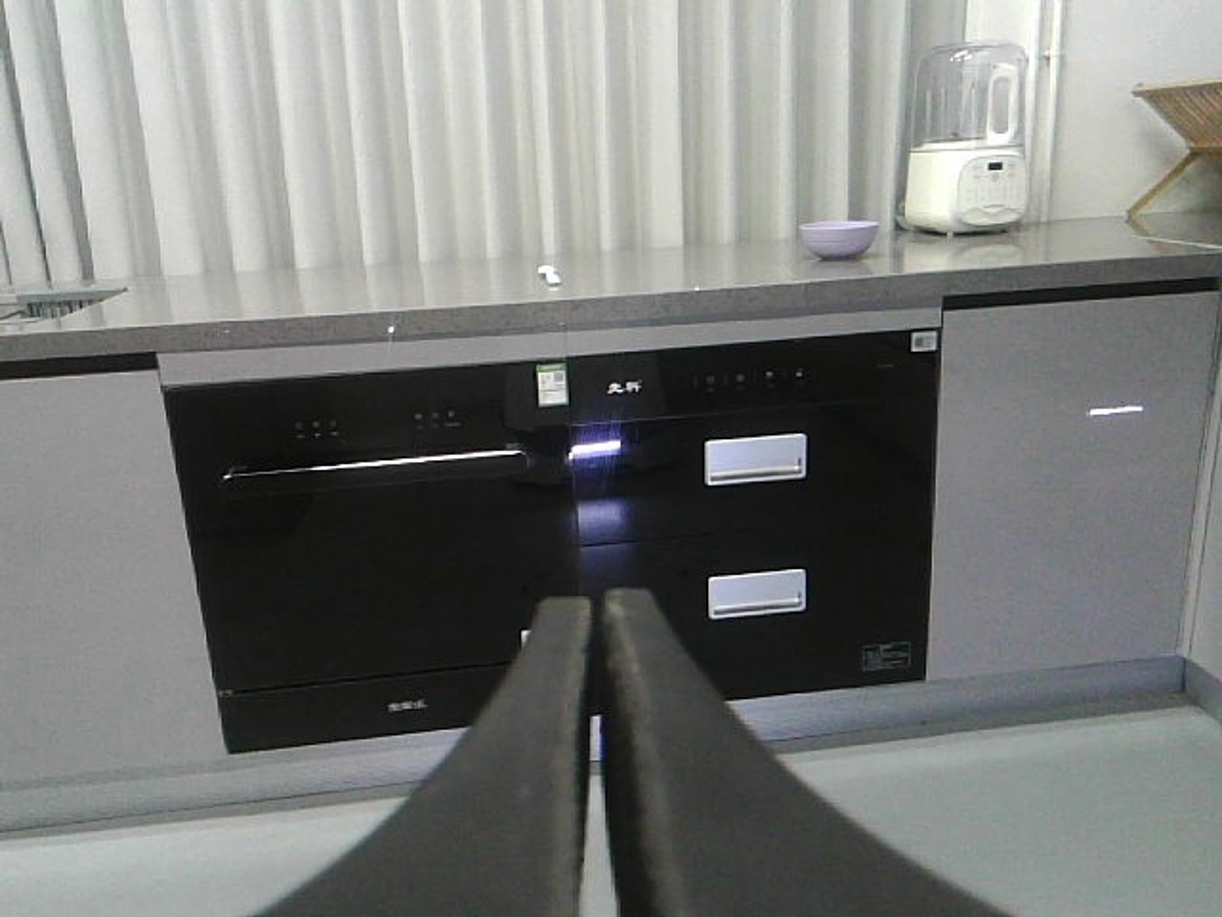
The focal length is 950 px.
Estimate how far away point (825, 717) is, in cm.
164.6
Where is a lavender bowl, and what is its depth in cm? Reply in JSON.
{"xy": [837, 237], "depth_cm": 157.7}
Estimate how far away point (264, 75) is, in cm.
187.5
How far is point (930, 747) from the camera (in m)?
1.62
